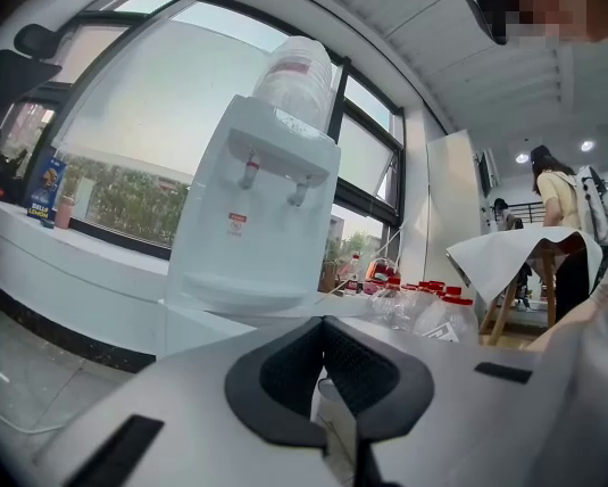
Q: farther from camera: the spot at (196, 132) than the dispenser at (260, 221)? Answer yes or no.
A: Yes
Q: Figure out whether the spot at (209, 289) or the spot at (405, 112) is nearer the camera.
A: The spot at (209, 289)
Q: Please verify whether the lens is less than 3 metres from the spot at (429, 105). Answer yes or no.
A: Yes
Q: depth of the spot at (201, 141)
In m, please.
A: 0.782 metres
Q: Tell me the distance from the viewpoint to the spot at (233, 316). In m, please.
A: 0.298 metres
